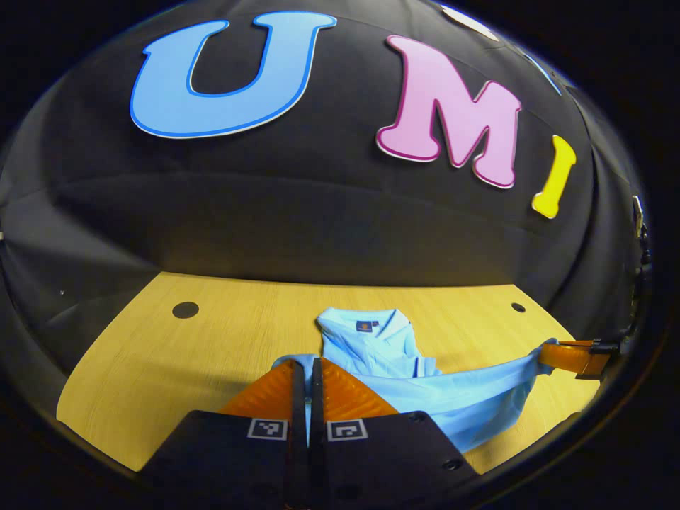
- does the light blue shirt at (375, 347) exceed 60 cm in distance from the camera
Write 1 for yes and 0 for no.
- 0
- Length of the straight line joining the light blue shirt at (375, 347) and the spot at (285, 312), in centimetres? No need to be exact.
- 17 cm.
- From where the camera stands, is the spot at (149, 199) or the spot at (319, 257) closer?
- The spot at (149, 199).
